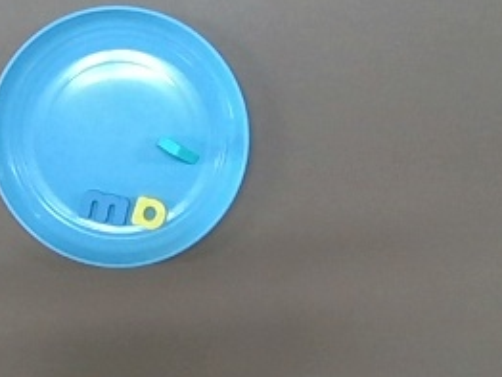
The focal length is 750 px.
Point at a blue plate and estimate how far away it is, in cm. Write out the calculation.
Pixel: (115, 121)
Opposite edges: (117, 6), (117, 266)
Apparent span = 266 - 6 = 260 px
True span ≈ 19.6 cm
Distance from the camera = focal length * true span / apparent span = 750 * 19.6 / 260 = 56.5 cm
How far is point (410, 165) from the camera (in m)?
0.583
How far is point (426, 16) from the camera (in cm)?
56.9
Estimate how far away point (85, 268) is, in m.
0.593
